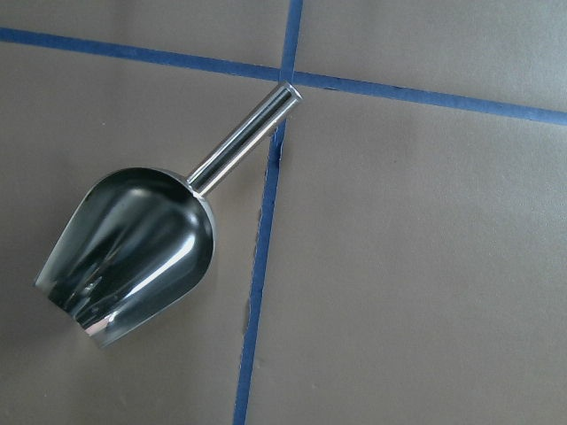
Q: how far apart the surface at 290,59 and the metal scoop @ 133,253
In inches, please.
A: about 7.4 inches
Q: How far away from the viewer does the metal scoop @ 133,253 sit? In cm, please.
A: about 29.4 centimetres
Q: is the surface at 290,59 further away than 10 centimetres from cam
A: yes
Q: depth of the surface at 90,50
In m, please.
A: about 0.310 metres
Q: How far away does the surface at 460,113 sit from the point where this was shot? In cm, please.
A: about 32.6 centimetres
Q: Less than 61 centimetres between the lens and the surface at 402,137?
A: yes
